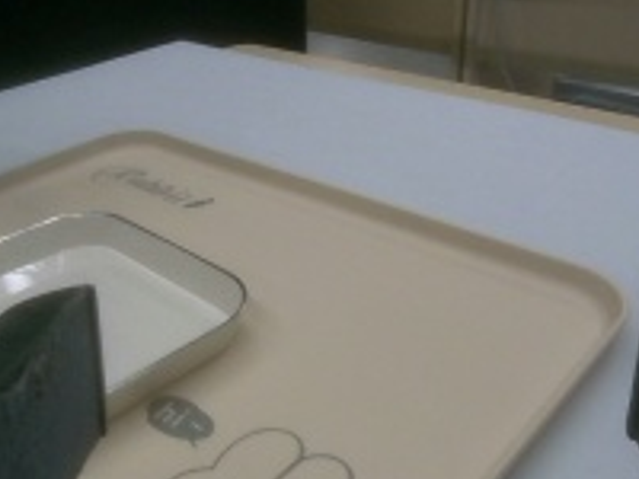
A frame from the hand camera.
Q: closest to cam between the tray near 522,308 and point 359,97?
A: The tray near 522,308
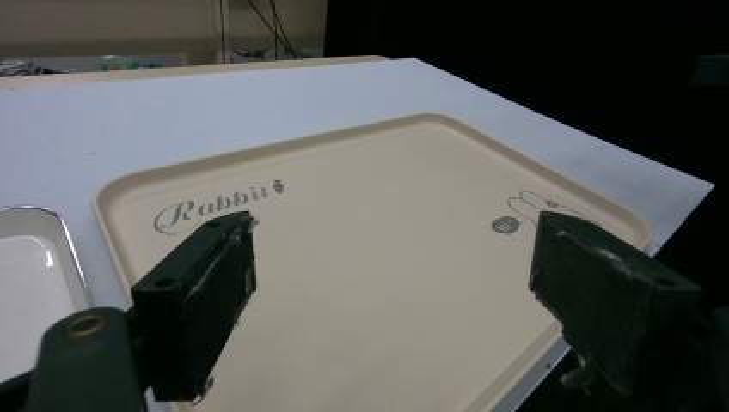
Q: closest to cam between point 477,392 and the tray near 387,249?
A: Point 477,392
